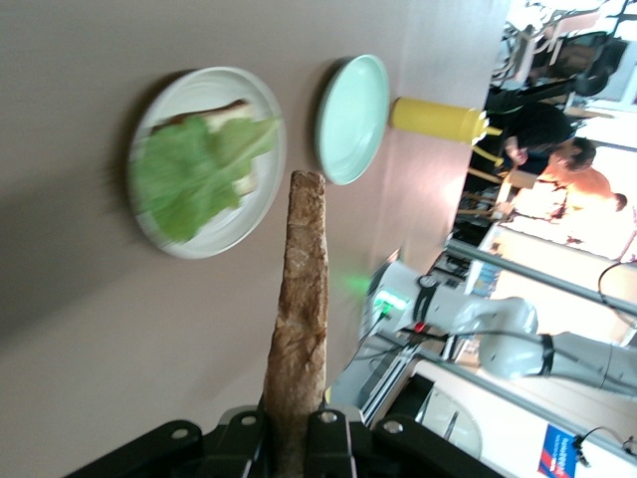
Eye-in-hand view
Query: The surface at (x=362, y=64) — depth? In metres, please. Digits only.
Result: 0.580
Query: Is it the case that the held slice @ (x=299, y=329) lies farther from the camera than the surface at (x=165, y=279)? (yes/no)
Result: No.
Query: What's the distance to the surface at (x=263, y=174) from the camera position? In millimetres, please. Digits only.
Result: 480
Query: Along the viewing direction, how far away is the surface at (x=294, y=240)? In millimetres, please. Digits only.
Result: 158
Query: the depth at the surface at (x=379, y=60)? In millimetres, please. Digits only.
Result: 662
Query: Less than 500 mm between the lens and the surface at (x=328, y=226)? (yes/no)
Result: No.
